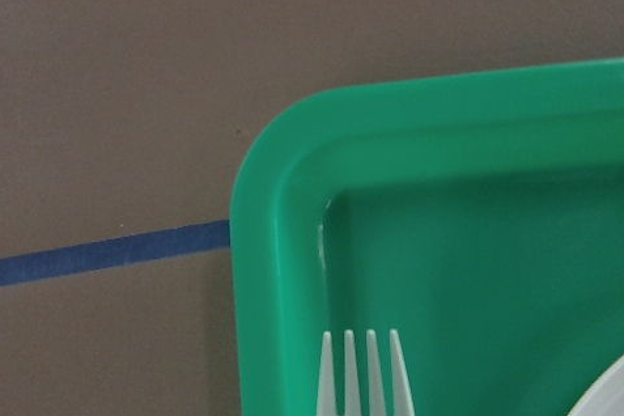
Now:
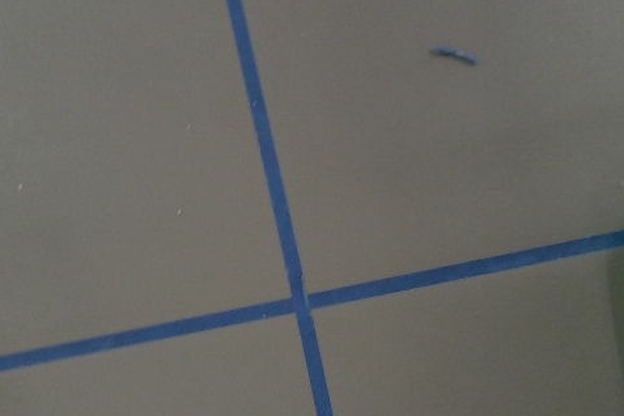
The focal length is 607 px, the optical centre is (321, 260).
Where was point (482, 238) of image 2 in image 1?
[2, 223]
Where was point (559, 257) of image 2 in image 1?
[126, 261]
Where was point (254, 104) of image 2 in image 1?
out of view
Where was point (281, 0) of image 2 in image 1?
out of view
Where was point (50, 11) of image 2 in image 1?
out of view
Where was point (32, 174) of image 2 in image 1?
out of view
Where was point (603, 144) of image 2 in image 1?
[218, 62]
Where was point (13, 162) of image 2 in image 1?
out of view
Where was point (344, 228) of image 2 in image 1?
out of view
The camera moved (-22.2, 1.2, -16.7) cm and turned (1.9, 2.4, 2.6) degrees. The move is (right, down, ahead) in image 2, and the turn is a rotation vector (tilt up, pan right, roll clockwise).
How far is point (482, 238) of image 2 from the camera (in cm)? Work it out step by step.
Same point in image 1: (2, 223)
Lens distortion: small
With the camera's turn undone = (2, 223) rotated by (-1.9, -2.4, -2.6) degrees = (-32, 258)
Shift in x = -32 − 482 = -514 px
Pixels from centre = -32 − 321 = -353 px
Depth = (focal length × move right − pixels from centre × move ahead) ÷ shift = (607 × (-22.2) − (-353) × (-16.7)) ÷ (-514) = (-13475.4 − 5895.1) ÷ (-514) = -19370.5 ÷ (-514) = 37.7 cm
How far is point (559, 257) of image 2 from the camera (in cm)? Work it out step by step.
Same point in image 1: (126, 261)
Lens distortion: small
With the camera's turn undone = (126, 261) rotated by (-1.9, -2.4, -2.6) degrees = (98, 291)
Shift in x = 98 − 559 = -461 px
Pixels from centre = 98 − 321 = -223 px
Depth = (focal length × move right − pixels from centre × move ahead) ÷ shift = (607 × (-22.2) − (-223) × (-16.7)) ÷ (-461) = (-13475.4 − 3724.1) ÷ (-461) = -17199.5 ÷ (-461) = 37.3 cm
